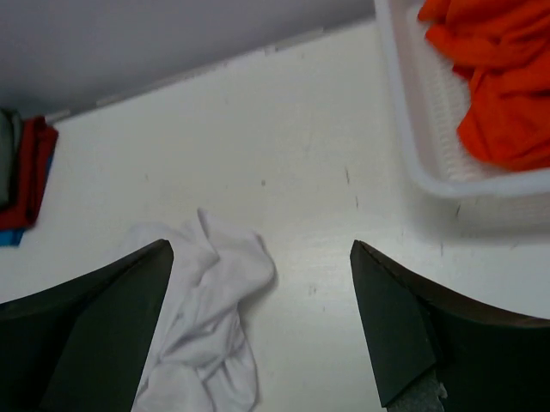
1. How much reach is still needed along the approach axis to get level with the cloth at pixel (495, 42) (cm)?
27.9
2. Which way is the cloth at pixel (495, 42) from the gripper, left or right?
right
